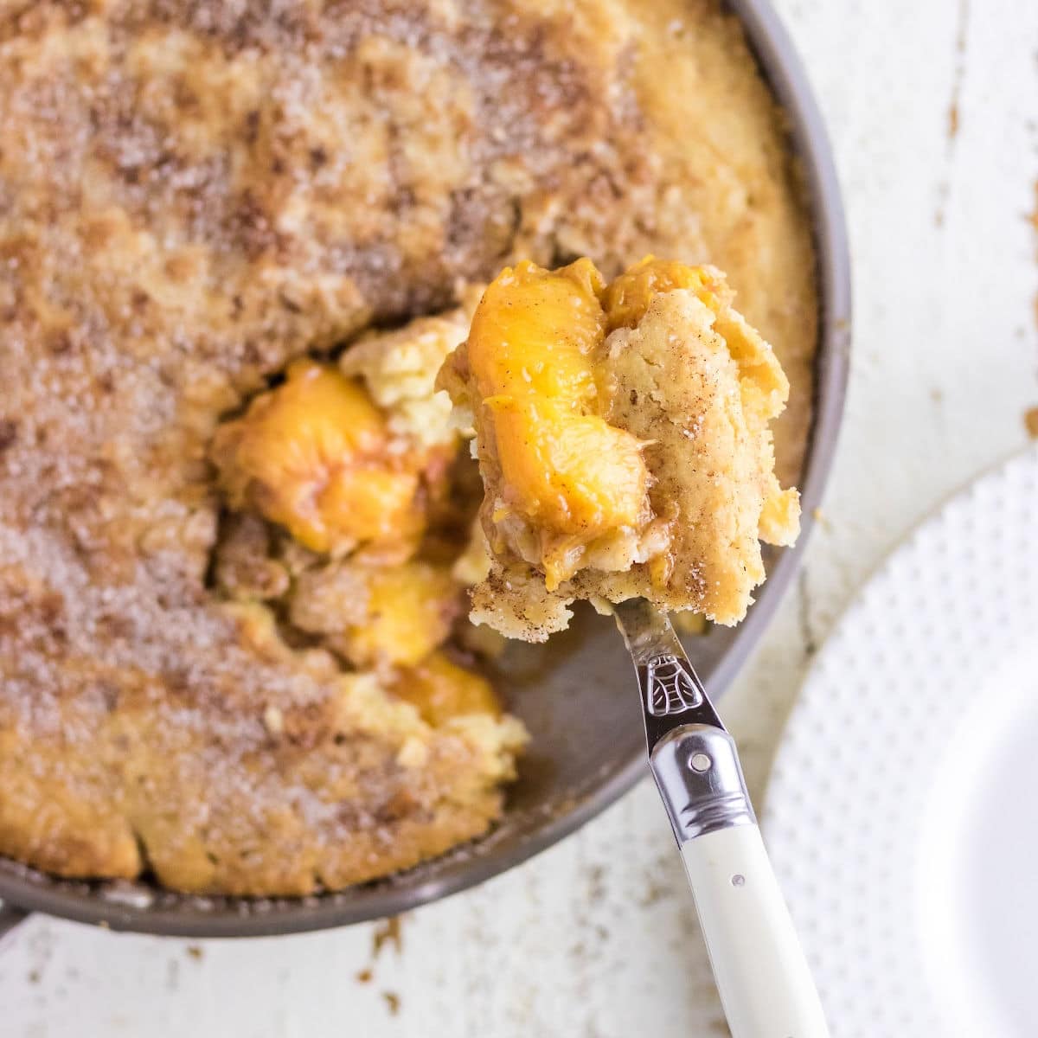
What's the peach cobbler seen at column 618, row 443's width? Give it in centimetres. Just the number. 6.5
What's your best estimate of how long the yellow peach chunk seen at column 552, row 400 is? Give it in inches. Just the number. 2.0
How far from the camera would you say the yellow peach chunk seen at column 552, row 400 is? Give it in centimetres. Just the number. 30.3
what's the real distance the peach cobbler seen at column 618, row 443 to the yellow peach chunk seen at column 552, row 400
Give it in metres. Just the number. 0.014
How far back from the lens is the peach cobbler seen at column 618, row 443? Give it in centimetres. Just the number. 30.3
